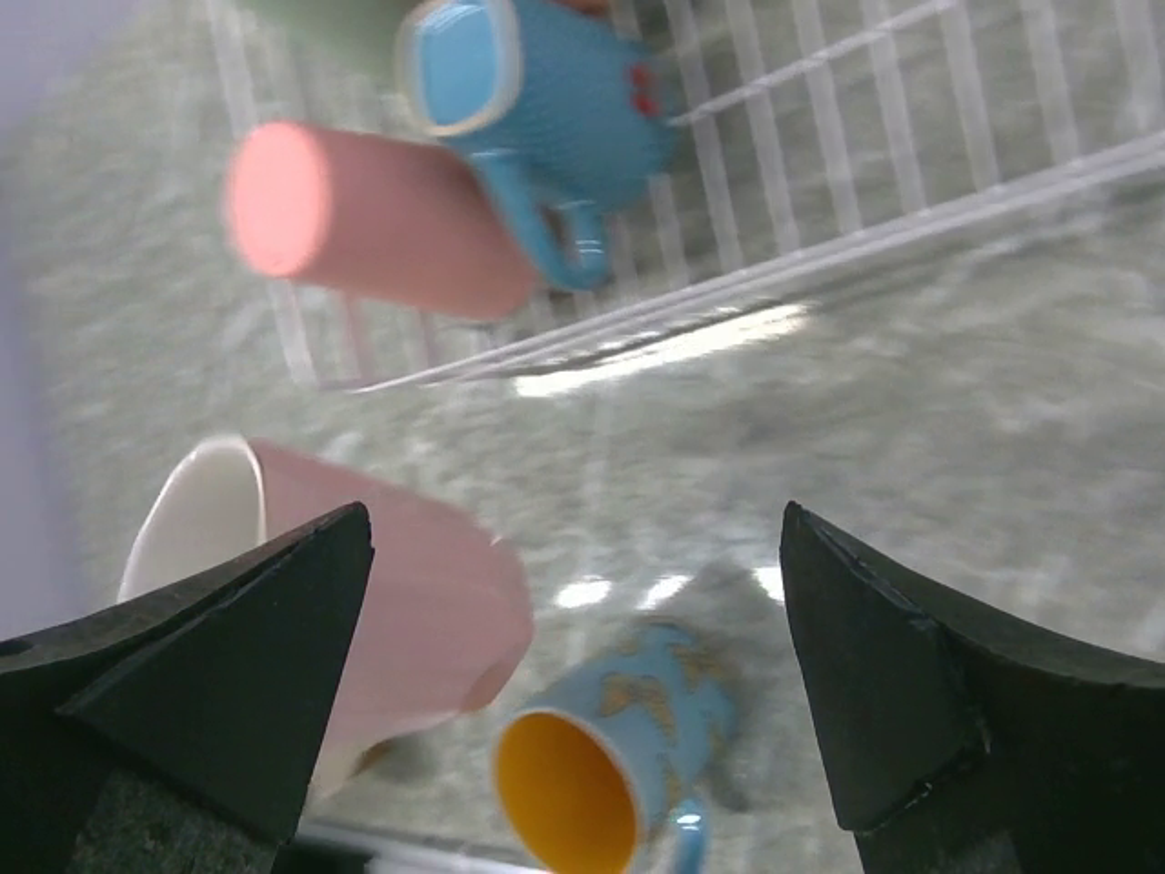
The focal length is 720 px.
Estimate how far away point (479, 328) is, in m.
0.455
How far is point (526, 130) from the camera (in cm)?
26.6
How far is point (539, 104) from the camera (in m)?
0.262
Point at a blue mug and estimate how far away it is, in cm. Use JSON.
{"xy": [528, 86], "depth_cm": 25.6}
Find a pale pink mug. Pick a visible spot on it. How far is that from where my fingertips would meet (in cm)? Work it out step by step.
Where the fingertips would meet: at (570, 522), depth ≈ 14.9 cm
Pale pink mug: at (357, 213), depth ≈ 27.6 cm
Ahead = object depth - fingertip depth = 27.6 - 14.9 = 12.7 cm
Right of the fingertips ≈ -8.7 cm
Down from the fingertips ≈ -10.3 cm
Total distance = √(ahead² + right² + down²) = √(12.7² + (-8.7)² + (-10.3)²) = 18.5 cm
